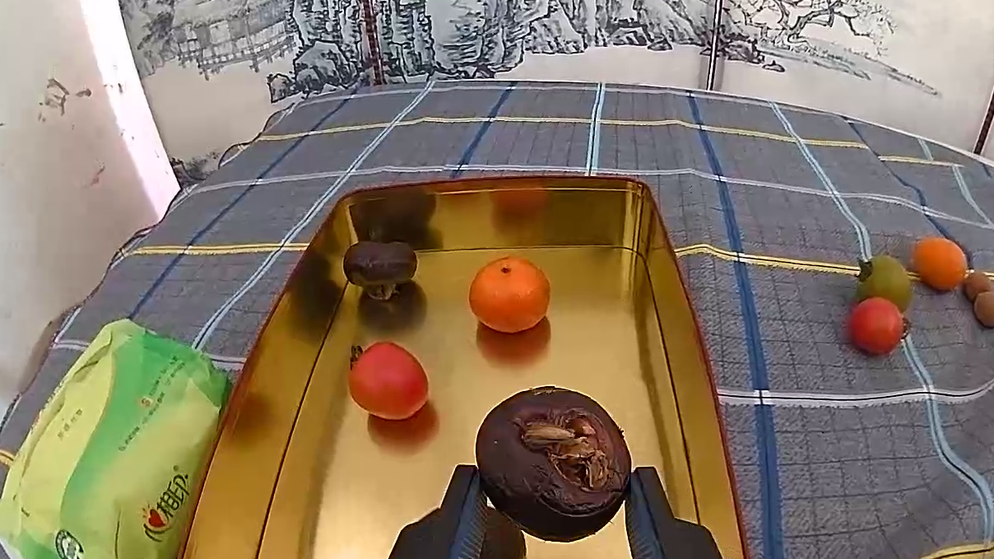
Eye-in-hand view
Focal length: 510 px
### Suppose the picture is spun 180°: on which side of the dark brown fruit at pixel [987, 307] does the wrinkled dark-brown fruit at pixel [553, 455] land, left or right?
right

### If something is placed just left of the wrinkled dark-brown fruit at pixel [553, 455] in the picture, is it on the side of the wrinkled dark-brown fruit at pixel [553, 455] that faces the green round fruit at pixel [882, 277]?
no

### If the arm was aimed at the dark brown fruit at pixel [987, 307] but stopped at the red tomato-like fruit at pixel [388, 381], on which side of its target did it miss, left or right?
left

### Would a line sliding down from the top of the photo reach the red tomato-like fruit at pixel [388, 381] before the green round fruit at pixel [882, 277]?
no

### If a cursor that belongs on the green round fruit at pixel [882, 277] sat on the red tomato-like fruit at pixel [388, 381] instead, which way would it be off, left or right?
left

